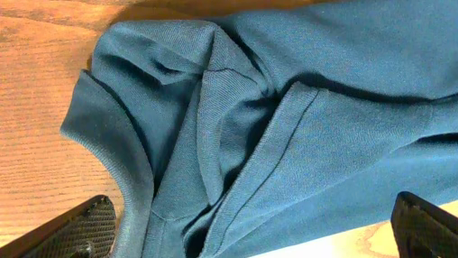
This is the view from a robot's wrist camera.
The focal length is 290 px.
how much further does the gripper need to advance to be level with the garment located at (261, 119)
13.4 cm or so.

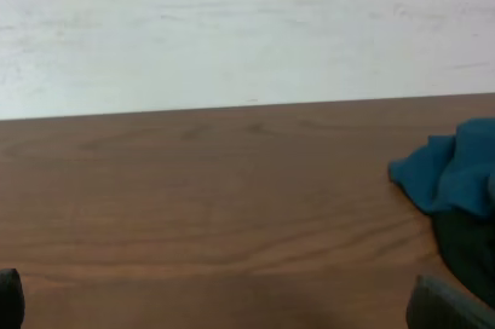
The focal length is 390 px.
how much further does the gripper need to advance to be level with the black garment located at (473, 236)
18.6 cm or so.

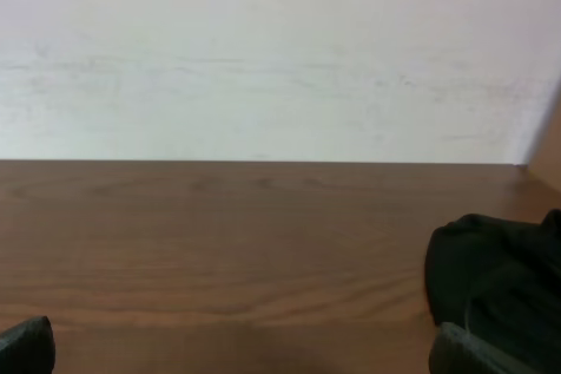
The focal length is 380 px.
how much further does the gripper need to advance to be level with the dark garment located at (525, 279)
20.5 cm or so.

